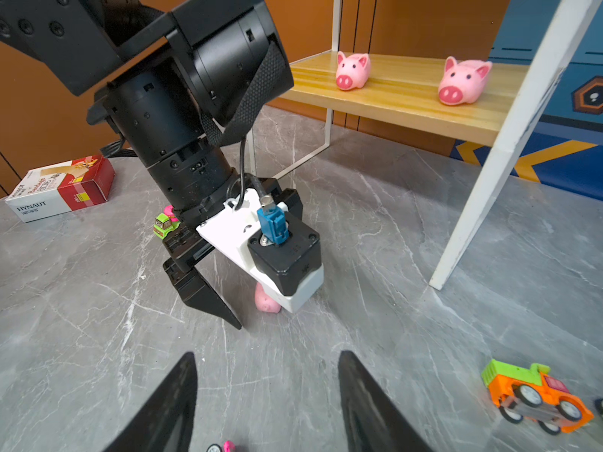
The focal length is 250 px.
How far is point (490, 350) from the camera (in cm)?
22.5
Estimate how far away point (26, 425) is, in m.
0.216
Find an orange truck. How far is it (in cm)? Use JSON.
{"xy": [528, 394], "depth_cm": 17.6}
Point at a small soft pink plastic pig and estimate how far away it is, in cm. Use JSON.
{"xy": [463, 82], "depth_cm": 20.0}
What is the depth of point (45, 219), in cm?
43.2
